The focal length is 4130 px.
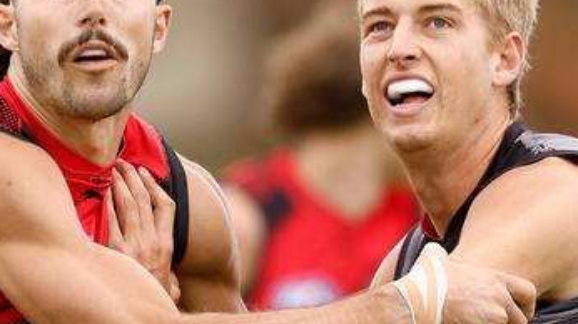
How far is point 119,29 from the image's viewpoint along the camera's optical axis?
11.6m

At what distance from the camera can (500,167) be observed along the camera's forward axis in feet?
38.5

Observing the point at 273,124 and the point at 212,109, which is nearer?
the point at 273,124

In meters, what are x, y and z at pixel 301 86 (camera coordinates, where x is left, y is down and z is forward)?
(-0.06, -0.34, 18.30)

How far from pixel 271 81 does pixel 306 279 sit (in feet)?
4.84

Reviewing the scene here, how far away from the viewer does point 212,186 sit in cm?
1263

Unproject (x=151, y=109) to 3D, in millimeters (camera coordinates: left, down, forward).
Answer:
(1674, -639, 50222)

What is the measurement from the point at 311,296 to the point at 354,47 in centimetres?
148

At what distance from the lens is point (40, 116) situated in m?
11.7

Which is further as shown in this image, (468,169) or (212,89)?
(212,89)

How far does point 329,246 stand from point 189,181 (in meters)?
5.55

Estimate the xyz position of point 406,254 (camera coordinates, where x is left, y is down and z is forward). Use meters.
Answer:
(-0.36, 0.28, 12.51)

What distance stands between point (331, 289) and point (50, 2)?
21.0ft

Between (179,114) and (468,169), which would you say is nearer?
(468,169)

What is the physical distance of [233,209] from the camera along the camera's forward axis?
58.4ft

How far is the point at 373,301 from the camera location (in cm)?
1123

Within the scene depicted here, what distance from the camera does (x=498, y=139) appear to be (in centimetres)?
1208

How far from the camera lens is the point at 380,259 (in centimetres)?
1789

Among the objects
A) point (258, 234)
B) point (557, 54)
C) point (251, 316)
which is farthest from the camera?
point (557, 54)

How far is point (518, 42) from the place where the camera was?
40.3 feet

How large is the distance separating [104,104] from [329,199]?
21.9ft

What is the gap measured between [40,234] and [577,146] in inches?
62.8

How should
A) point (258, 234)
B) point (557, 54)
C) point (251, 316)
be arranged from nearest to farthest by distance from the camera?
point (251, 316)
point (258, 234)
point (557, 54)
